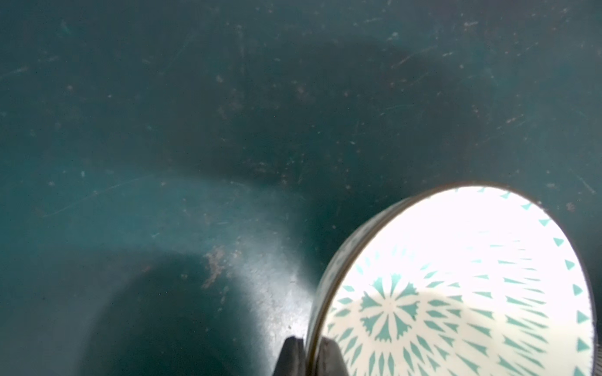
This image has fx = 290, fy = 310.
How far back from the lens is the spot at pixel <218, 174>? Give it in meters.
0.131 m.
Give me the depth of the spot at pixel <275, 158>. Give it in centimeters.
13.3 cm.
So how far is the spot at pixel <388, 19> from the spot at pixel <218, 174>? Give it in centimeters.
9.8 cm.
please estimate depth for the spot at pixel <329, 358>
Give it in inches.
3.2 in.
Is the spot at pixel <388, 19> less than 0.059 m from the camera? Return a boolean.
False
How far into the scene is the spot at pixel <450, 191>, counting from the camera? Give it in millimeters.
103 mm.
